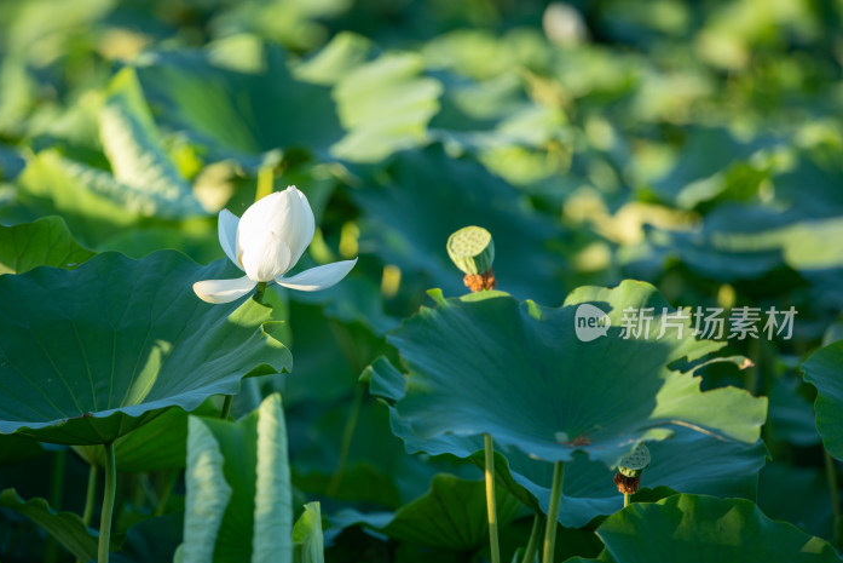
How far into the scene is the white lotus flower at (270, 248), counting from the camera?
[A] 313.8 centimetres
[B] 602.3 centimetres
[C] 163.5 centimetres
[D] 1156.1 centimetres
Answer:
C
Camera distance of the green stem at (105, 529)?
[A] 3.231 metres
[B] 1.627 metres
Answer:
B
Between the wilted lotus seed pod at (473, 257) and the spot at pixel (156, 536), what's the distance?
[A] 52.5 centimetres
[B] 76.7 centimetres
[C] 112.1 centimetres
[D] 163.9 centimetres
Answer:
A
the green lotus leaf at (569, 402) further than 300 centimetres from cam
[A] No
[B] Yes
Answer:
A
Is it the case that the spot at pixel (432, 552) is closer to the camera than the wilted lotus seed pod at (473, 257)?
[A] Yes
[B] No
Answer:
B
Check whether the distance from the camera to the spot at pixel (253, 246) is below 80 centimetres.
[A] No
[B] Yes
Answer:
A
